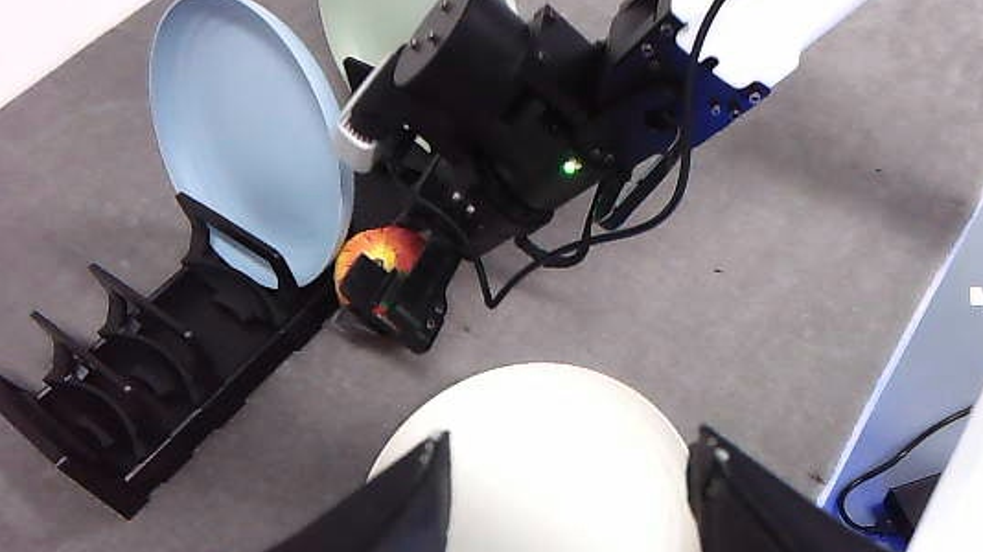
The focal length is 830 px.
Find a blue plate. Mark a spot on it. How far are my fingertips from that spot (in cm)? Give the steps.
Where the fingertips would meet: pixel (570, 457), depth: about 13.3 cm
Blue plate: pixel (240, 98), depth: about 56.2 cm
Forward = object depth - fingertip depth = 56.2 - 13.3 = 42.9 cm
Right of the fingertips: about -22.1 cm
Down from the fingertips: about -15.4 cm
Distance = sqrt(forward^2 + right^2 + down^2) = sqrt(42.9^2 + (-22.1)^2 + (-15.4)^2) = 50.7 cm
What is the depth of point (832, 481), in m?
0.503
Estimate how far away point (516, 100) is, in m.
0.382
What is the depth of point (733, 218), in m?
0.625
